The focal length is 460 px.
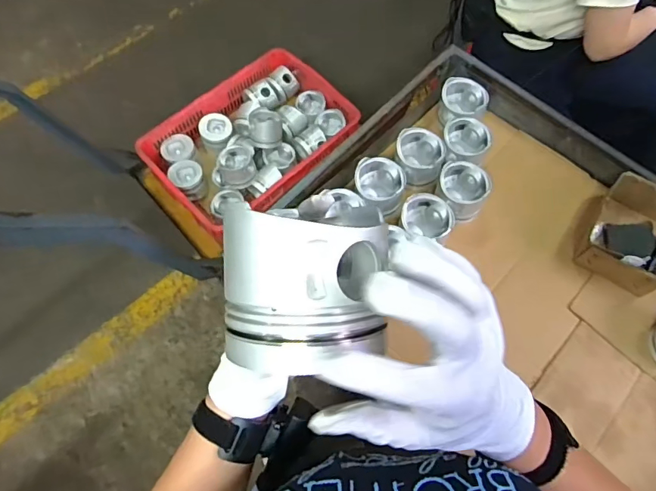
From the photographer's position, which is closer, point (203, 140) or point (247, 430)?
point (247, 430)

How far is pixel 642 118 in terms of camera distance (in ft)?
4.37

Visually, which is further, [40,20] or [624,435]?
[40,20]

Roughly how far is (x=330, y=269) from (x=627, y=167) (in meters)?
0.93

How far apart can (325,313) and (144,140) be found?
135.8cm

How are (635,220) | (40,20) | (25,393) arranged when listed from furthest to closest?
(40,20)
(25,393)
(635,220)

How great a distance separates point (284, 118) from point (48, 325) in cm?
105.5

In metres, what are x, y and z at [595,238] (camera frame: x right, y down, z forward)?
(0.536, -0.015, 0.881)

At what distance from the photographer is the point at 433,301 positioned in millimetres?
229

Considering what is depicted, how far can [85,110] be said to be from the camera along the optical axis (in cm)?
162.3

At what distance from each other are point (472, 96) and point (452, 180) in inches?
8.38

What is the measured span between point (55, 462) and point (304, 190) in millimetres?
1138

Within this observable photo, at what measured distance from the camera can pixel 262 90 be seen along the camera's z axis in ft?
5.00

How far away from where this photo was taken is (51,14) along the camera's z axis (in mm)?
2136

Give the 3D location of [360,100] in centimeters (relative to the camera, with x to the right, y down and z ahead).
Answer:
(18.6, -80.9, 253.0)

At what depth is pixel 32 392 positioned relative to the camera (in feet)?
4.76

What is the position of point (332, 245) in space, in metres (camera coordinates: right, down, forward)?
(0.003, 0.000, 0.248)

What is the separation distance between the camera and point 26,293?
1601 millimetres

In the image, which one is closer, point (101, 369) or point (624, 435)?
point (624, 435)

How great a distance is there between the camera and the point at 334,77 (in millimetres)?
2512

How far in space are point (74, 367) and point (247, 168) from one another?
825 mm

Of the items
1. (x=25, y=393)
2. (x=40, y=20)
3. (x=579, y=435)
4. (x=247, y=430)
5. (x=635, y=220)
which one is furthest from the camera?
(x=40, y=20)

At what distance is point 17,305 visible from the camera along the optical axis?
1.60 m
